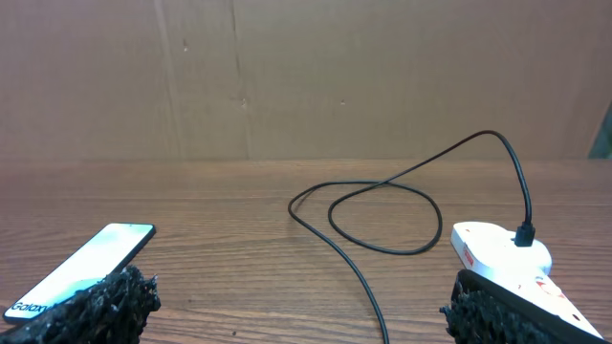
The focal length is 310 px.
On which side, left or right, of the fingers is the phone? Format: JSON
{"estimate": "left"}

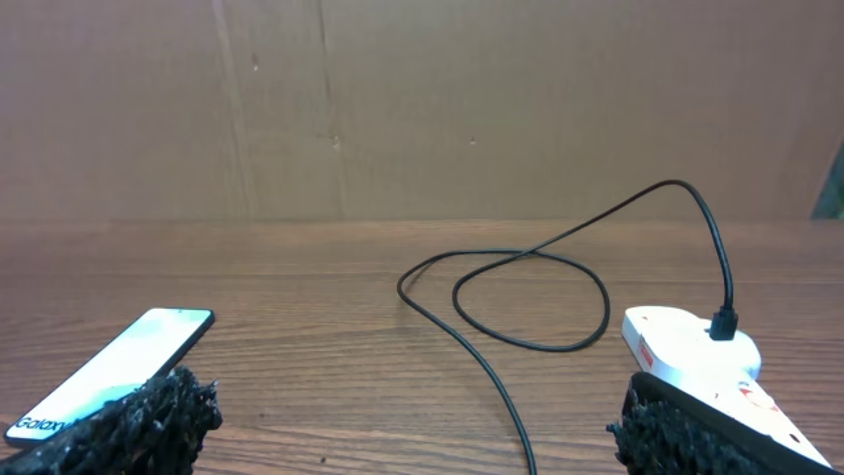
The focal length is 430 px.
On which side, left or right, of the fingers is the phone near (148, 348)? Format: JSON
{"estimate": "left"}

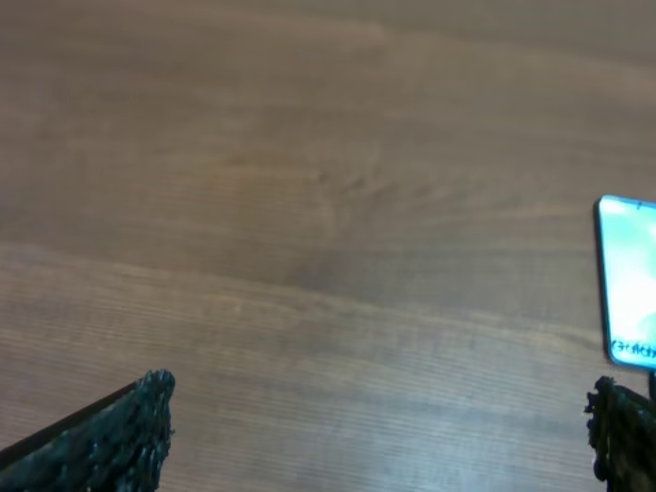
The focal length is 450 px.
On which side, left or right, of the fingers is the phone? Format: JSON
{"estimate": "right"}

